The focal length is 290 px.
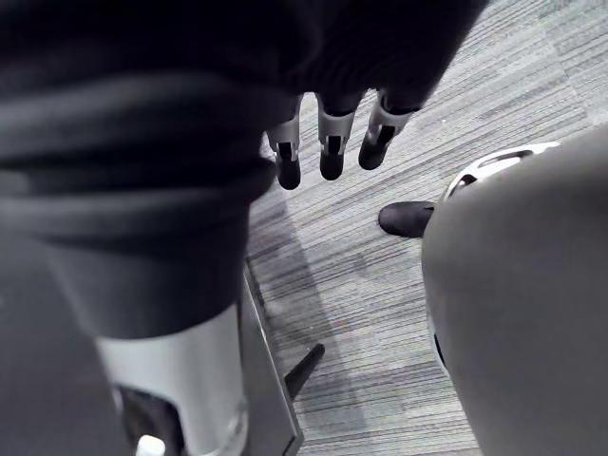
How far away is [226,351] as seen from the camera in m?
0.075

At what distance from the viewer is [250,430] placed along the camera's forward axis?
0.328 meters

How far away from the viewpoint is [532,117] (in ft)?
1.569

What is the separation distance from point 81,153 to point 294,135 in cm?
10.6

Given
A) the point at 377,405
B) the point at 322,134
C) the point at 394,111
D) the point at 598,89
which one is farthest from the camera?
the point at 377,405

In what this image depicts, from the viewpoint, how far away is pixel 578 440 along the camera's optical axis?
0.106 metres

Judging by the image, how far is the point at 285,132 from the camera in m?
0.126

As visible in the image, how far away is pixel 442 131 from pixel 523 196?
1.505 feet

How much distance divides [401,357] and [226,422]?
577 millimetres

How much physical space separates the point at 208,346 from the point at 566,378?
5.53 inches

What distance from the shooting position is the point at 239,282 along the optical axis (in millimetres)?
72

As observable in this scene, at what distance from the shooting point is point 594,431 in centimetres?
10.1

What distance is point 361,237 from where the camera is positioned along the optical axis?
1.975ft

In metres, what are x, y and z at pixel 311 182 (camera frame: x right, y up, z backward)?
(0.036, 0.125, -0.646)

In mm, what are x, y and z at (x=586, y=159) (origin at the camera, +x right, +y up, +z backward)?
(124, 34, -120)

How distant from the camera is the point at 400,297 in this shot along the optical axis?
57.4cm

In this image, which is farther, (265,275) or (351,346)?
(265,275)

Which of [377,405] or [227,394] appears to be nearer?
[227,394]

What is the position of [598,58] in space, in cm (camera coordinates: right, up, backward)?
(48.5, 28.7, -43.8)

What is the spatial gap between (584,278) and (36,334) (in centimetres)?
30.5

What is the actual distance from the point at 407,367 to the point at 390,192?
35.1 centimetres

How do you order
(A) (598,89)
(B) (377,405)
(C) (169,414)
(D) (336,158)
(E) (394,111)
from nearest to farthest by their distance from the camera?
(C) (169,414)
(E) (394,111)
(D) (336,158)
(A) (598,89)
(B) (377,405)

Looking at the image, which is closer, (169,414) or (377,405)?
(169,414)
